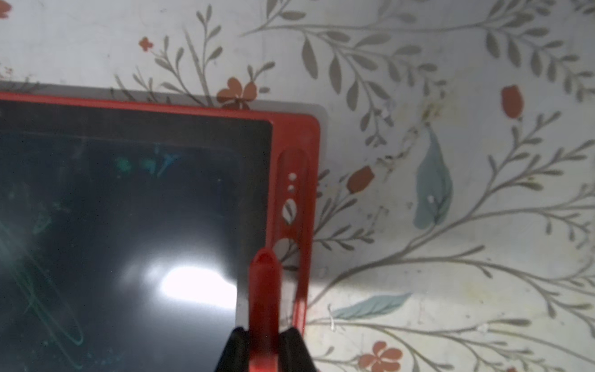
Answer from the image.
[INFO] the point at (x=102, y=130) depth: 4 inches
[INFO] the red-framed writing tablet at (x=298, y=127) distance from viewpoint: 4 inches
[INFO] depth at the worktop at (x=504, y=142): 4 inches
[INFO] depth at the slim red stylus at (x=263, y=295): 4 inches
